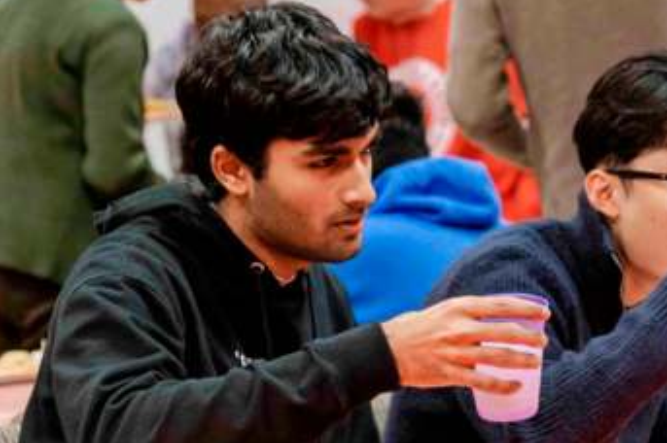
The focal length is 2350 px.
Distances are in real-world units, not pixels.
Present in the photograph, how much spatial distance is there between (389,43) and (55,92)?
114cm

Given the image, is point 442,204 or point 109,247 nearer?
point 109,247

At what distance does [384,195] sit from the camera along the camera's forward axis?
4207mm

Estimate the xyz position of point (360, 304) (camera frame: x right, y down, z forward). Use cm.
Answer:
(5, 14, 411)

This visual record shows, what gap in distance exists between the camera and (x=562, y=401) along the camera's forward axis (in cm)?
271

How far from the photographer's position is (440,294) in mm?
2939

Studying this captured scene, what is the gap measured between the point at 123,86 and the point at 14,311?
24.8 inches

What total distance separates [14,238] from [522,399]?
3.02 m

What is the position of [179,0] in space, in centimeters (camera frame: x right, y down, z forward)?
(-49, -70, 751)

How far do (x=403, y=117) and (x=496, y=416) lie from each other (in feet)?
7.16

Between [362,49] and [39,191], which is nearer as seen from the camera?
[362,49]

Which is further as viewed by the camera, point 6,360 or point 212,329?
point 6,360

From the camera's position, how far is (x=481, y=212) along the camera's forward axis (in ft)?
13.8

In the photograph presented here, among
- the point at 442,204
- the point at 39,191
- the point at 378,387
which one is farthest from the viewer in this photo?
the point at 39,191

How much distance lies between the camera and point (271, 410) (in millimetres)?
2382

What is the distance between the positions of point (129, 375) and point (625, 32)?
6.72ft

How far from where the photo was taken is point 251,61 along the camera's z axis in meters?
2.68

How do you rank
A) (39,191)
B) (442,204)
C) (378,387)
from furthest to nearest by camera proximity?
1. (39,191)
2. (442,204)
3. (378,387)

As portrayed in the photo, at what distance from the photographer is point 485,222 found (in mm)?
4231

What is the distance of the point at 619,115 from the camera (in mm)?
3044

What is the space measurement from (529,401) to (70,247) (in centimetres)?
292

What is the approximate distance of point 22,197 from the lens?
521cm

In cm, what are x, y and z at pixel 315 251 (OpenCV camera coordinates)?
(-2, 3, 270)
